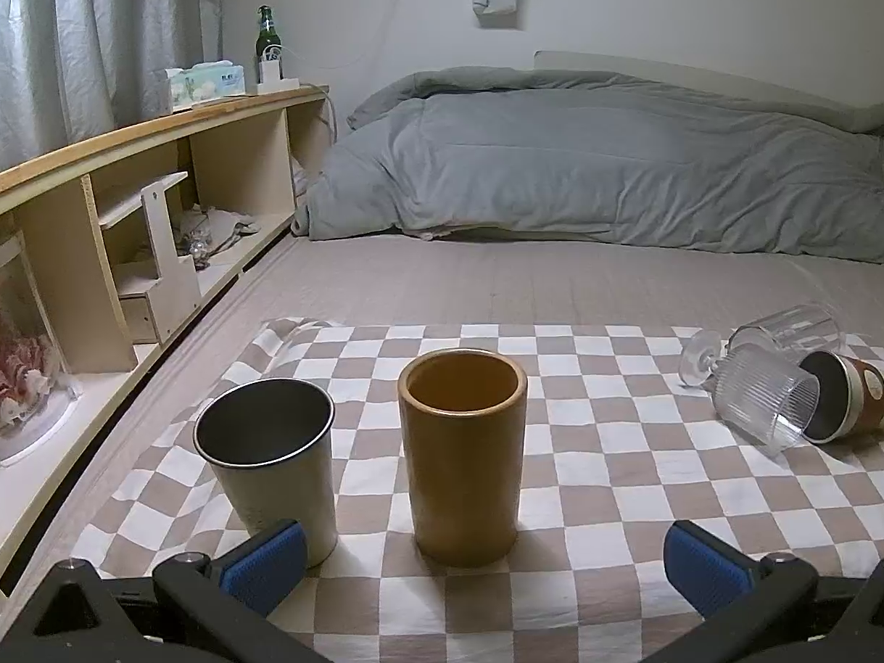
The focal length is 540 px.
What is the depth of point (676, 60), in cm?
124.6
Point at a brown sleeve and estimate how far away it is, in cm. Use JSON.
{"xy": [857, 402], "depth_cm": 38.8}
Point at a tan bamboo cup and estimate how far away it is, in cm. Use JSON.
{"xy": [463, 457], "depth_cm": 28.3}
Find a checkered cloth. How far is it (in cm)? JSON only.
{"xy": [581, 471], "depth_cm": 40.9}
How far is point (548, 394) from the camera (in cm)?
49.9
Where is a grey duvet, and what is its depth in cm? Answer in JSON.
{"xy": [632, 167], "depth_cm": 108.2}
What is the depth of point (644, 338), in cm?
58.9
